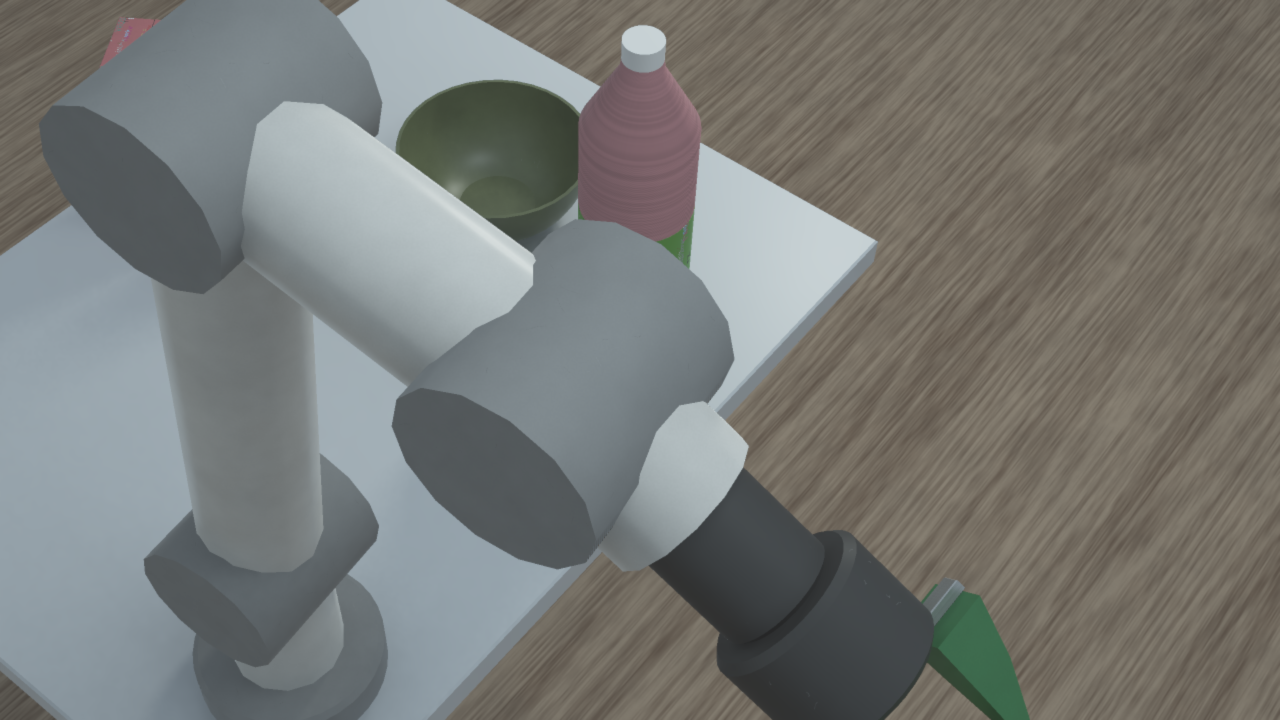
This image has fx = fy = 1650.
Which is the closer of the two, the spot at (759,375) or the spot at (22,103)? The spot at (759,375)
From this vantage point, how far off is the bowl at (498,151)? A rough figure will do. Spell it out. One hundred forty-seven centimetres
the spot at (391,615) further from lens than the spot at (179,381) Yep
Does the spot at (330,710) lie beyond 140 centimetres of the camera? Nope
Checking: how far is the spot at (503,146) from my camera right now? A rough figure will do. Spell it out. One hundred forty-seven centimetres
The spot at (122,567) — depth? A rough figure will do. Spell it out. One hundred twenty-one centimetres
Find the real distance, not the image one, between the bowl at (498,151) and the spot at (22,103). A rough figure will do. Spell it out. One hundred twenty-four centimetres
